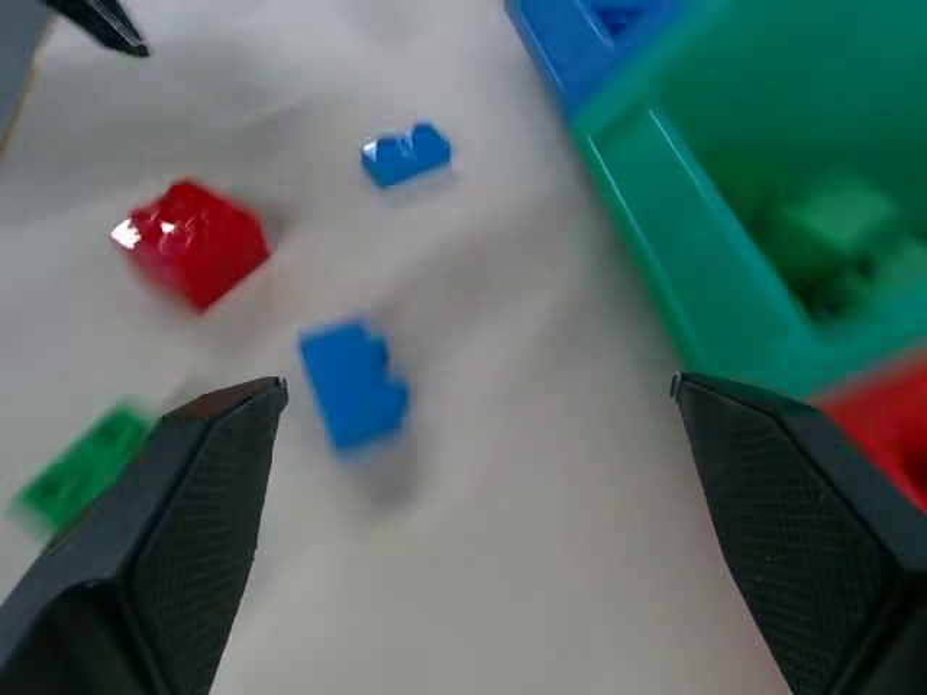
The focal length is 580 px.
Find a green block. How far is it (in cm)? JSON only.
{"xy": [91, 464], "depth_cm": 12.9}
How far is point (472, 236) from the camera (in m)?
0.203
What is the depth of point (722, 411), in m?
0.086
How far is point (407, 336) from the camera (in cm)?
17.9
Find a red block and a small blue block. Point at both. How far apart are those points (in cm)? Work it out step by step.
Red block: pixel (194, 242), depth: about 17.0 cm
Small blue block: pixel (397, 158), depth: about 21.1 cm
Gap in the image plane: about 6.8 cm
Depth gap = 21.1 - 17.0 = 4.1 cm
Distance = sqrt(gap in the image plane^2 + depth gap^2) = sqrt(6.8^2 + 4.1^2) = 7.9 cm
